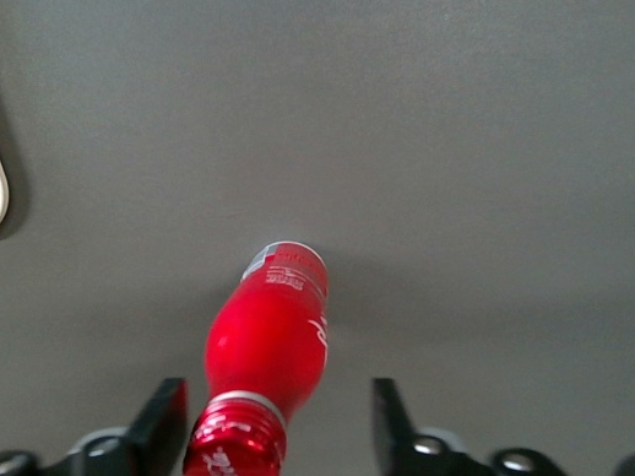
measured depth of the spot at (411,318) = 0.302 metres
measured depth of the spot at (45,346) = 0.306 metres
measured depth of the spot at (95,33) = 0.268 metres
